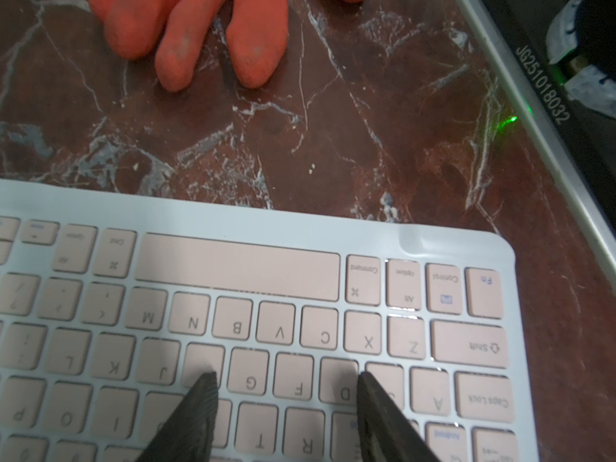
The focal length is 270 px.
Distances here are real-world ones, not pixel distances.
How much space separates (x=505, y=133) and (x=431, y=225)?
6.4cm

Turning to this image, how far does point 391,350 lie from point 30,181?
171 mm

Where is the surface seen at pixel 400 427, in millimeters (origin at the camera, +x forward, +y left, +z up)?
(70, -23, -47)

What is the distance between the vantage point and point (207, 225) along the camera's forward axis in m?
0.111

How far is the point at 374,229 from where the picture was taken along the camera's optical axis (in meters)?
0.120

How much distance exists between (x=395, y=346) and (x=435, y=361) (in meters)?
0.016

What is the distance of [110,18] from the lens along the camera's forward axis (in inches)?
4.24

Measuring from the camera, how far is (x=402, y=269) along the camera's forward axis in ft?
0.380

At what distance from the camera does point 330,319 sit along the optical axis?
10.8 centimetres

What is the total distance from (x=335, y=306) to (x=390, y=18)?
15.2 cm

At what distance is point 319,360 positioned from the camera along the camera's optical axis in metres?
0.104

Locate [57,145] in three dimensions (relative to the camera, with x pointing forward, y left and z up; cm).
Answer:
(11.7, 11.9, 3.8)

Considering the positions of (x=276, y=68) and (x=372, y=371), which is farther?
(x=276, y=68)

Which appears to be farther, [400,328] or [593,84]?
[593,84]

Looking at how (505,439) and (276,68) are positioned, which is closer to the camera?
(505,439)

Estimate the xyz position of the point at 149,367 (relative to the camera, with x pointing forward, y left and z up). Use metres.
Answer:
(0.095, 0.060, -0.048)

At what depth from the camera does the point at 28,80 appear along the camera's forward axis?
0.123 metres

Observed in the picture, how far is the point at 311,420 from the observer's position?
98 mm

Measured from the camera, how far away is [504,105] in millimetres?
148

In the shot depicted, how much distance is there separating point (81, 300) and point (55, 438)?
0.146 feet

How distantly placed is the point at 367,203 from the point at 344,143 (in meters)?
0.030
